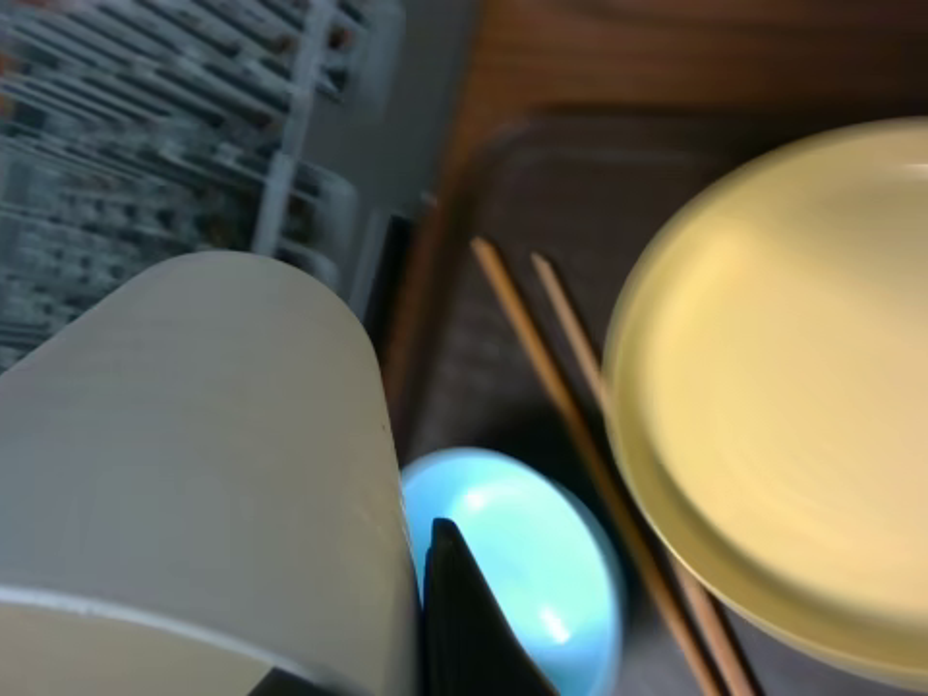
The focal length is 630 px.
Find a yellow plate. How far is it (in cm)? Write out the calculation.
Pixel: (816, 360)
Endpoints: (814, 138), (814, 654)
Size in the image = 654 - 138 = 516 px
Physical size ≈ 18.9 cm
Distance = focal length * physical size / size in the image = 630 * 18.9 / 516 = 23.1 cm
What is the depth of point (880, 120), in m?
0.241
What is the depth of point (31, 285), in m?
0.608
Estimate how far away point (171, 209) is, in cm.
50.0
